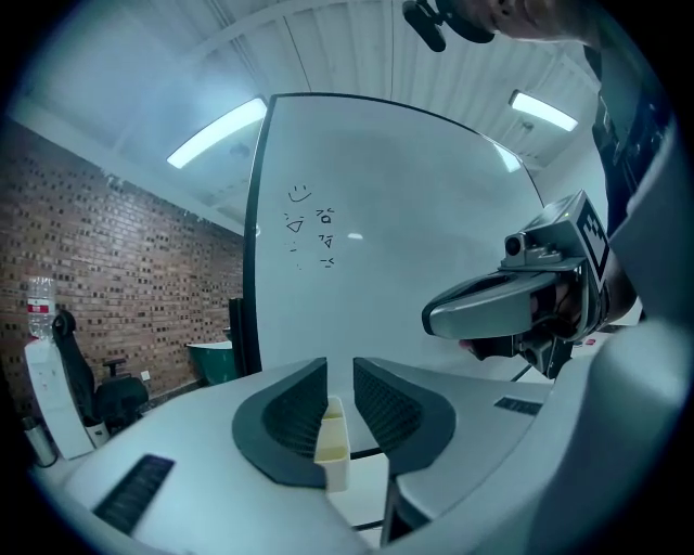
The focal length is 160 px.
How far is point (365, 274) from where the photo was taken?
0.264 meters

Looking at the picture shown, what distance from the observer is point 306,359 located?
232 mm

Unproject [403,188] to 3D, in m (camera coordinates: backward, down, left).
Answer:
(-0.302, -0.180, -0.121)

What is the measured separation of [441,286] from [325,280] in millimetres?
214

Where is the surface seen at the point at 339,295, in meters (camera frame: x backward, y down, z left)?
(-0.253, 0.032, 0.008)

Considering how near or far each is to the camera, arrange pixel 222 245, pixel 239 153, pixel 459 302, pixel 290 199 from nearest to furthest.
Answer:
pixel 459 302
pixel 290 199
pixel 239 153
pixel 222 245

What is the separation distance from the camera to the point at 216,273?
89.25 inches

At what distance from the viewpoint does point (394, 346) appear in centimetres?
25.3

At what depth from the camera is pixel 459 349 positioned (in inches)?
10.54

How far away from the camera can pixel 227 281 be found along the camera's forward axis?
2.492 m

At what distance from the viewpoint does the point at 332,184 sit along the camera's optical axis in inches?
11.05

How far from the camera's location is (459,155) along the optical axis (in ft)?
1.183

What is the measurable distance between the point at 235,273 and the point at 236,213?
1.163 metres

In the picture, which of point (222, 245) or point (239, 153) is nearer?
point (239, 153)

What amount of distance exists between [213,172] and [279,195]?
8.602 feet

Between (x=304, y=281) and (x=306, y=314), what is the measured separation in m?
0.052

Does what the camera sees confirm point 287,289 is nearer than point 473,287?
No

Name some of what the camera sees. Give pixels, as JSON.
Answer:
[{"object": "box", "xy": [333, 440]}]
